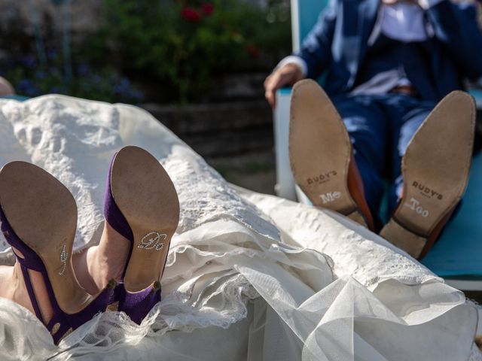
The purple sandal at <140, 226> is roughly 7.9 centimeters across.
